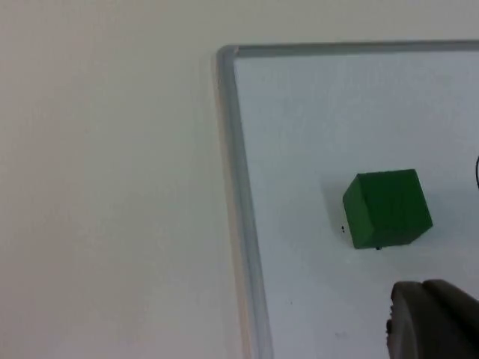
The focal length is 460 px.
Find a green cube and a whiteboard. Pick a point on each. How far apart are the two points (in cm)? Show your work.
Green cube: pixel (385, 203), depth: about 35.2 cm
Whiteboard: pixel (318, 115), depth: about 46.0 cm
Difference across the image: about 9.1 cm
Depth difference = 46.0 - 35.2 = 10.8 cm
Straight-line distance = sqrt(difference across the image^2 + depth difference^2) = sqrt(9.1^2 + 10.8^2) = 14.1 cm
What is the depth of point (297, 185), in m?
0.422
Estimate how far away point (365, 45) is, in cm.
50.8
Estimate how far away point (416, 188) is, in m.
0.360
